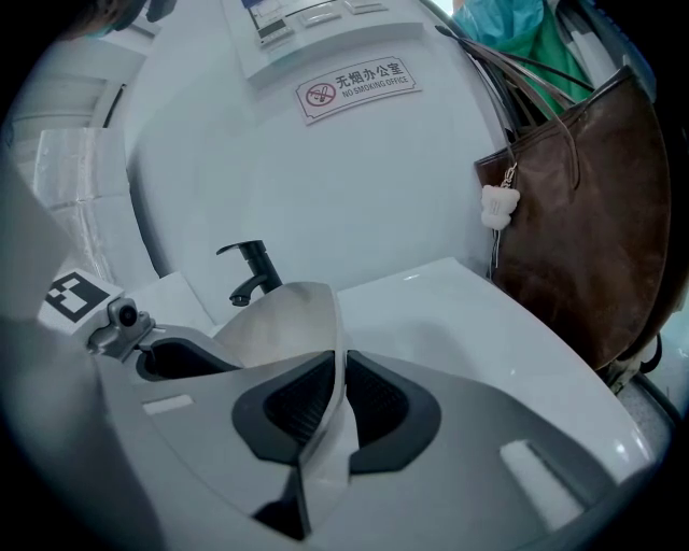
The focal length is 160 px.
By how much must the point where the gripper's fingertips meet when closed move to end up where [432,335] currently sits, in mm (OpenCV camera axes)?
(118, 27, 77)

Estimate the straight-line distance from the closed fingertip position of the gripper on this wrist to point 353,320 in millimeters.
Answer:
164

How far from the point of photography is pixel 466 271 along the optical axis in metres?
0.249

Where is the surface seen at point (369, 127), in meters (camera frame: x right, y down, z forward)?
(0.051, -0.286, 0.258)

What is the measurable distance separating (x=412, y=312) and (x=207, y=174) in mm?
565

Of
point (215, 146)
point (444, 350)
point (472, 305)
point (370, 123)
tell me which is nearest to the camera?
point (444, 350)

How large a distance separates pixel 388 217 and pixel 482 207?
18.5cm

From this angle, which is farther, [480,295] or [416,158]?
[416,158]

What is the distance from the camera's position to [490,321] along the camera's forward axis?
15.4cm

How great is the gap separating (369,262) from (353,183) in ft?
0.547

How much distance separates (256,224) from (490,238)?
546 mm

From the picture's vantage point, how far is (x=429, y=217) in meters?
0.305

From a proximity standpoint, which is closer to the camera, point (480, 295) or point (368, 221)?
point (480, 295)

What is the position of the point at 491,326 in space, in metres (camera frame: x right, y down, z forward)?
(0.173, 0.064, 0.147)

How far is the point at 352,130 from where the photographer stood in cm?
26.5

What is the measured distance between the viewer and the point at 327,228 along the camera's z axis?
0.337 meters

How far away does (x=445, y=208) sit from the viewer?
0.293m

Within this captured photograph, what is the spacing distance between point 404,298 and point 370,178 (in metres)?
0.237

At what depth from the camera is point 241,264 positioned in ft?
1.273

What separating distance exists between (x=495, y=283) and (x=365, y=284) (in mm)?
282

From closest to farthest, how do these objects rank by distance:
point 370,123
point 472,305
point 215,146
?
point 472,305, point 370,123, point 215,146

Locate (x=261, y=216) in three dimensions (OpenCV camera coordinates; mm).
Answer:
(-191, -128, 343)

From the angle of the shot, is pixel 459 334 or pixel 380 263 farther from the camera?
pixel 380 263

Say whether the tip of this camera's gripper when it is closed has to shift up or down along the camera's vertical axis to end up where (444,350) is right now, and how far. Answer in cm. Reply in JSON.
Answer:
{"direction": "down", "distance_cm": 3.6}

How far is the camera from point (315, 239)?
0.347 metres

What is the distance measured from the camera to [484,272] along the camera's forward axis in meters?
0.326

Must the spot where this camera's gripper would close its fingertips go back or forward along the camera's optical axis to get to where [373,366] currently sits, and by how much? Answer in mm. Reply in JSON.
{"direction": "back", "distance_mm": 23}
